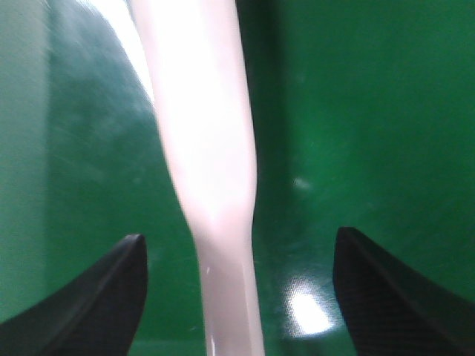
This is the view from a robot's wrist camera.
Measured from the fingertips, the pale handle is 3.4 inches away.
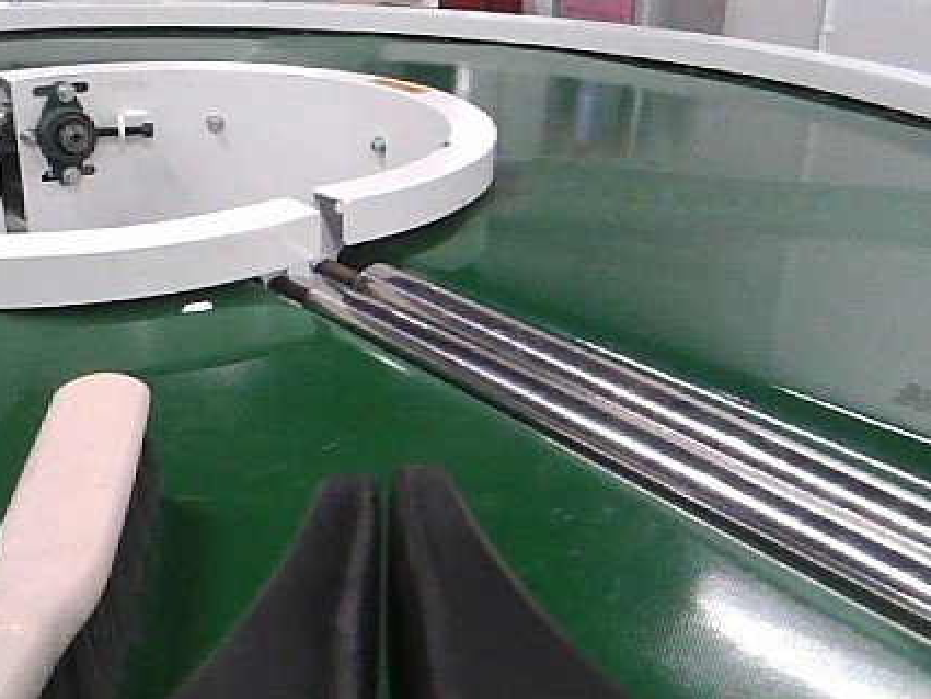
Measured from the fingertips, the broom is 8.4 inches away.
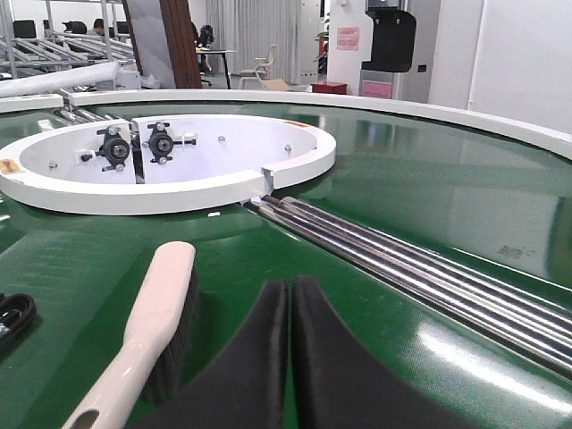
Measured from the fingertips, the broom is 7.4 inches away.
